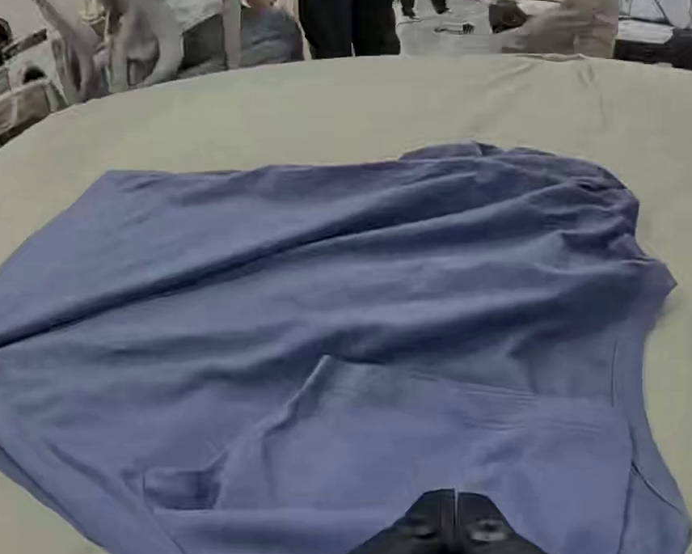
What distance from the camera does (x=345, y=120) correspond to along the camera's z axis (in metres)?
0.61

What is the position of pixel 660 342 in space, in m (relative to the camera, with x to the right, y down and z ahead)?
(0.186, 0.039, 0.228)

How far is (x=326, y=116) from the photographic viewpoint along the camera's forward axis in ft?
2.12

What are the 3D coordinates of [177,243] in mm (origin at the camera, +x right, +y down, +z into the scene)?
(-155, -30, 409)

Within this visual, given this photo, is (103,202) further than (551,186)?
Yes

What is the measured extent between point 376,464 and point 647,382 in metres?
0.15

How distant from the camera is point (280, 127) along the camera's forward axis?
0.64 meters

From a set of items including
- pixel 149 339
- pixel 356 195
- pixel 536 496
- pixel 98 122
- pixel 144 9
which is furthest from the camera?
pixel 144 9

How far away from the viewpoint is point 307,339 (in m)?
0.27

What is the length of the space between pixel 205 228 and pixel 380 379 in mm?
247

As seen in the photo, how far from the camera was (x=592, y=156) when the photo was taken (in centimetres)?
43.0

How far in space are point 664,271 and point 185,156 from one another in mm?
591

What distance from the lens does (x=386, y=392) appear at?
242 mm

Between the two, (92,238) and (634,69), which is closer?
(92,238)

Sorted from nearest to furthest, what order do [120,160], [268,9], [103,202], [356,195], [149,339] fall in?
[149,339] → [356,195] → [103,202] → [120,160] → [268,9]

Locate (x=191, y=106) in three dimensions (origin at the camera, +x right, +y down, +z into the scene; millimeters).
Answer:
(-318, -332, 862)

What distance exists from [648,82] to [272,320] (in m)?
0.77

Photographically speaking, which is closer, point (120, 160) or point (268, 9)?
point (120, 160)

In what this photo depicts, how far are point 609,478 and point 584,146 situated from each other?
39.6 cm

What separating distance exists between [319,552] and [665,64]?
2.94m

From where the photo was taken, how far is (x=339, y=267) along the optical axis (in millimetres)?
328

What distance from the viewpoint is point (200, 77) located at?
1.13m

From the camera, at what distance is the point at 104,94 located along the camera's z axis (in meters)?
1.70
